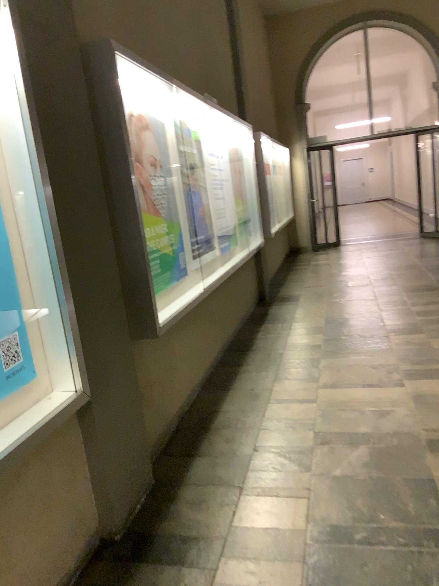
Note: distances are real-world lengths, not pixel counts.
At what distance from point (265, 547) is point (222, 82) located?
4167 millimetres

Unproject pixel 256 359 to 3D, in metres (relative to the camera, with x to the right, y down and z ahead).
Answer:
(0.33, 0.63, 4.23)

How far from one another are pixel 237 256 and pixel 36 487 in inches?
125

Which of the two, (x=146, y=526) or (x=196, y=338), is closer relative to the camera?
(x=146, y=526)

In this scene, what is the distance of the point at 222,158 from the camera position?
14.8ft

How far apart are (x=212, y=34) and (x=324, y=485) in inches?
166

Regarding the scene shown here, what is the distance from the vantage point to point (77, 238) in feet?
6.78

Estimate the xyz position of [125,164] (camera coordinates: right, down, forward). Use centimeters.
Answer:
(-46, -60, 239)

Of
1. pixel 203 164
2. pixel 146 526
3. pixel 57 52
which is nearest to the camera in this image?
pixel 57 52

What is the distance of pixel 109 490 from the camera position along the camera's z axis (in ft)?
7.16

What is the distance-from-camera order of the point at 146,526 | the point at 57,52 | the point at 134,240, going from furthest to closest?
the point at 134,240 > the point at 146,526 > the point at 57,52

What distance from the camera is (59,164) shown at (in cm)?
192

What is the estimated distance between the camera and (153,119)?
303 cm

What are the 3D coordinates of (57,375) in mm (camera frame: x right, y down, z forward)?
(-606, 334, 1823)

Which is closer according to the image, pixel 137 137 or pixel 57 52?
pixel 57 52

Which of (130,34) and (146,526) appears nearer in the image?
(146,526)

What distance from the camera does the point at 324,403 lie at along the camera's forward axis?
3215 millimetres

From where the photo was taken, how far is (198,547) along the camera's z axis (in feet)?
6.70

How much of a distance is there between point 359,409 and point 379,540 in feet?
3.80

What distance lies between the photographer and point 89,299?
82.0 inches

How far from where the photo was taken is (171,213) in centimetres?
330

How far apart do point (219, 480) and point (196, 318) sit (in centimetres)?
137

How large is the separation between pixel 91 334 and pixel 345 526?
4.43ft
